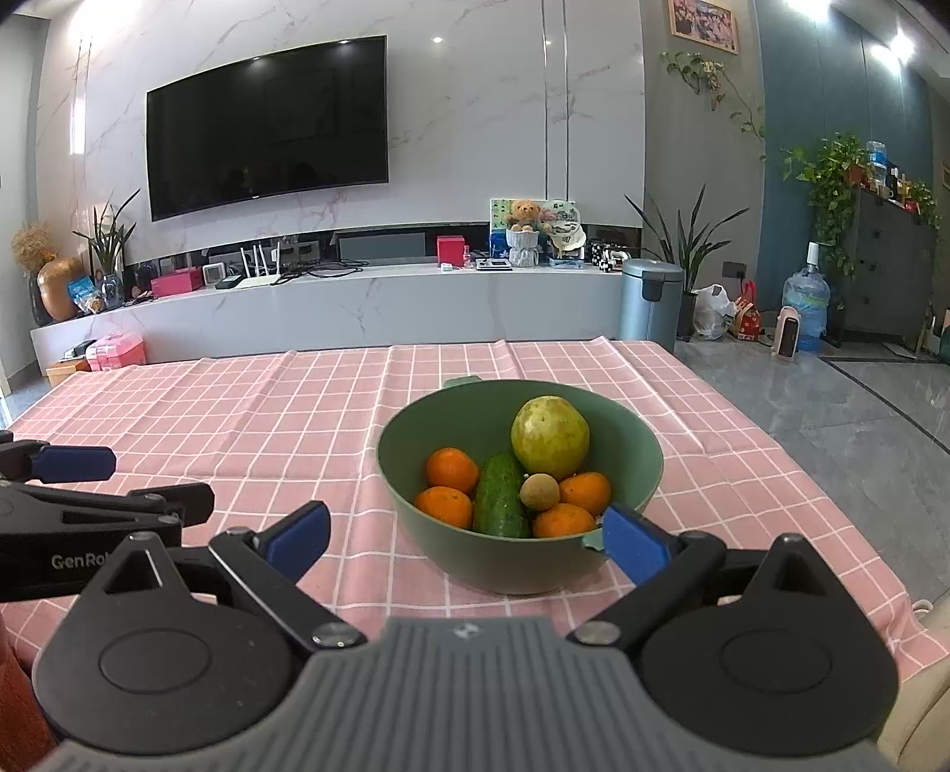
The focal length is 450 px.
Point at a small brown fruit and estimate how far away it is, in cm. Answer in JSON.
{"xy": [539, 492], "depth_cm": 29.9}
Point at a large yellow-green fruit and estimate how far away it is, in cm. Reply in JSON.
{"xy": [550, 437], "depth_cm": 32.4}
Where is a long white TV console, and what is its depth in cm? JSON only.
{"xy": [357, 309], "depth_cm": 178.6}
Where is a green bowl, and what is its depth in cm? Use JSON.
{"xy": [645, 458], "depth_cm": 29.8}
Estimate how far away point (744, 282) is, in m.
2.047
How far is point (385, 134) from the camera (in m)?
1.597
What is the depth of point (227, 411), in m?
0.511
